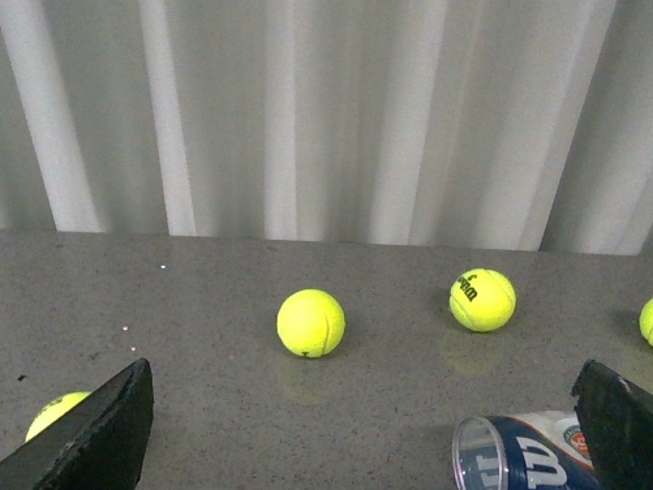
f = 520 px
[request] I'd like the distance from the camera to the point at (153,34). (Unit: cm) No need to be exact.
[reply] about 59cm
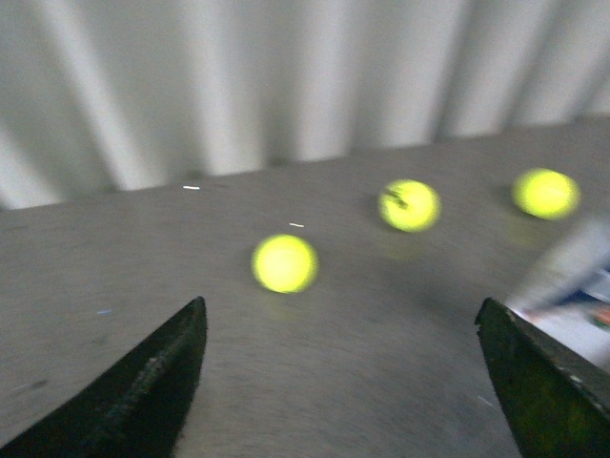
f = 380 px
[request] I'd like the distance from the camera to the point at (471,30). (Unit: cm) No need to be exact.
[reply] about 57cm
